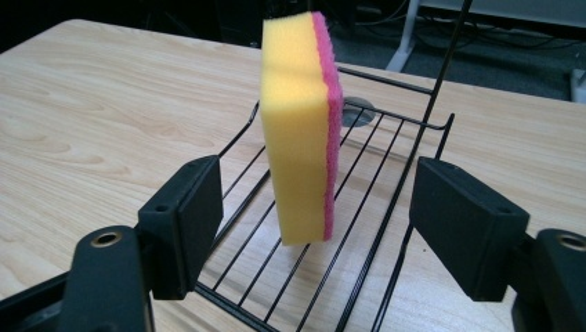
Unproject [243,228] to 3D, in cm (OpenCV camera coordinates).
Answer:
(-3.8, 4.9, 23.5)

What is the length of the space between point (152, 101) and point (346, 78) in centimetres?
23.1

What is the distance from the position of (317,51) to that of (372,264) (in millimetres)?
150

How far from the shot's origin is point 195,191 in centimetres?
7.9

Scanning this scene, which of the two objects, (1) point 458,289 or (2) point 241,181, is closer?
(1) point 458,289

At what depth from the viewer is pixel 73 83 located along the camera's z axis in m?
0.40

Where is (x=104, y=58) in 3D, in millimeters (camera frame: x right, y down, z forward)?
(-274, -156, 435)

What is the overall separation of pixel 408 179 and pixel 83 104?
38.0 centimetres

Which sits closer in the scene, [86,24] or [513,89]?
[86,24]

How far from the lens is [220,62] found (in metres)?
0.40

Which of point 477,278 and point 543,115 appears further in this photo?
point 543,115

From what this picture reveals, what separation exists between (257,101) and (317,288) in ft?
0.65

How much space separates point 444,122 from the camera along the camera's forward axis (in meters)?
0.29

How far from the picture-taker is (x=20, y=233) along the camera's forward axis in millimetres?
250

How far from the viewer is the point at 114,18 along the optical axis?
1.24 meters

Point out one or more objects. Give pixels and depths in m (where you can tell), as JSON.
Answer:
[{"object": "yellow-and-pink sponge", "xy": [300, 125], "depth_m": 0.112}, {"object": "black wire rack", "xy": [387, 208]}, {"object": "grey disc", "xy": [360, 112], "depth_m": 0.303}]

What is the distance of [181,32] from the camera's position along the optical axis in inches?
58.23

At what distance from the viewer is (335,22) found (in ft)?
5.54
